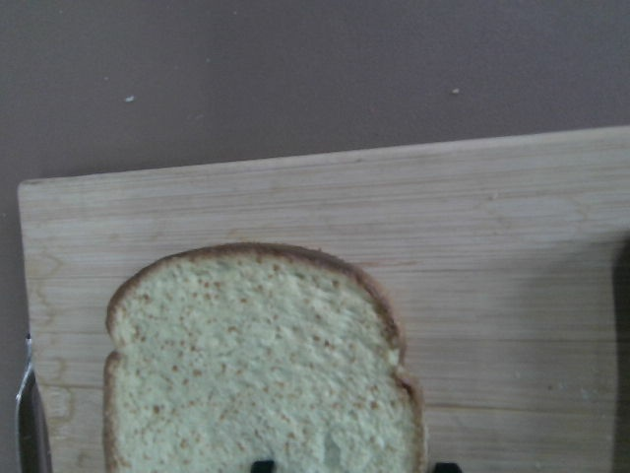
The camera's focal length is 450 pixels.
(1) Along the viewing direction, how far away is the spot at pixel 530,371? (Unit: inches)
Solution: 5.7in.
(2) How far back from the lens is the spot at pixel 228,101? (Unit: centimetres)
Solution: 18.4cm.
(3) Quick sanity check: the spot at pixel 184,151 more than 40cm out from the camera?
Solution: No.
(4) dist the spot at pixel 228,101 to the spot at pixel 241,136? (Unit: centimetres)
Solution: 1.6cm.
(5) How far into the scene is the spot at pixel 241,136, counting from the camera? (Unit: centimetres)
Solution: 18.3cm.
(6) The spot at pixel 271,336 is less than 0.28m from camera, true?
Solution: Yes.
